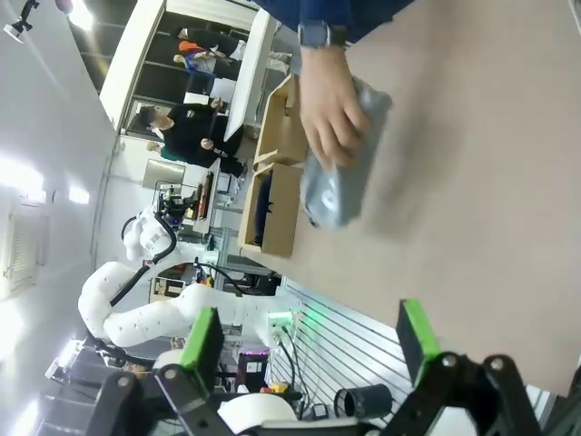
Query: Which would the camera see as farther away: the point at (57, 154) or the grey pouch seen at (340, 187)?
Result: The point at (57, 154)
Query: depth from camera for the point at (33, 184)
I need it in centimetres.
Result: 246.9 centimetres
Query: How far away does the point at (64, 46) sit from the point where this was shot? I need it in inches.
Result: 92.0 inches
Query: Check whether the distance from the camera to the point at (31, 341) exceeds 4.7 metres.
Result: No
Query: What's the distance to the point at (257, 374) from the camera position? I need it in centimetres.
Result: 223.3 centimetres
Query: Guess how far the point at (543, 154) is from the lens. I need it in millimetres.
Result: 276 millimetres
